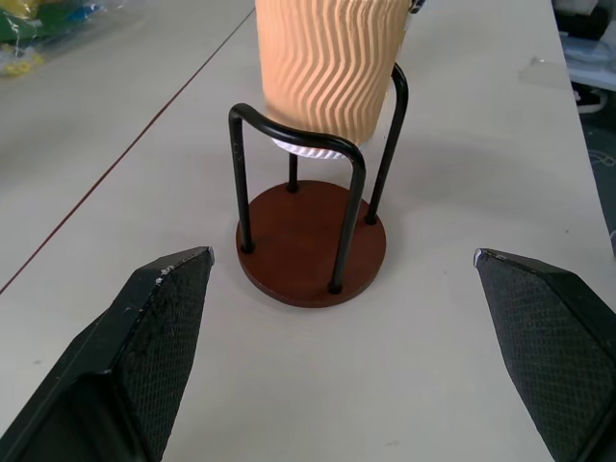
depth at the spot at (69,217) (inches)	10.3
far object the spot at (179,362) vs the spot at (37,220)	spot at (37,220)
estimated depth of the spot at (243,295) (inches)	9.2
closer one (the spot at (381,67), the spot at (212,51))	spot at (381,67)
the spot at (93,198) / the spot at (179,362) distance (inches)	9.3
